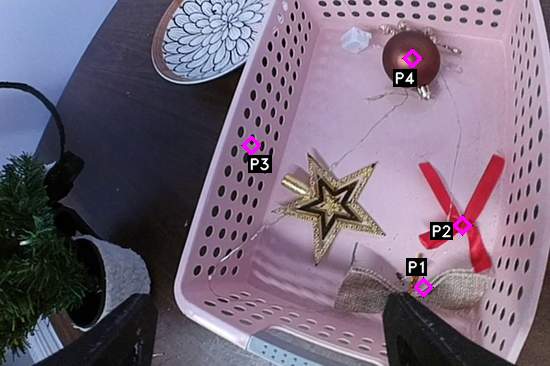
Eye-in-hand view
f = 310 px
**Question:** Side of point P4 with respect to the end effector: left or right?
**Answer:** Should be right.

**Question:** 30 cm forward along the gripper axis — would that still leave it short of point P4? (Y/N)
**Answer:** N

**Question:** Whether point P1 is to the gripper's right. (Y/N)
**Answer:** Y

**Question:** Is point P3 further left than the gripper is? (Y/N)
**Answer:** Y

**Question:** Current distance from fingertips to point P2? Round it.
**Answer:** 17 cm in a straight line.

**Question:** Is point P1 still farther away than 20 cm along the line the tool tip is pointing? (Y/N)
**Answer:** N

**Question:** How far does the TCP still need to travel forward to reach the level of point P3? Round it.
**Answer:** 16 cm in the pointing direction.

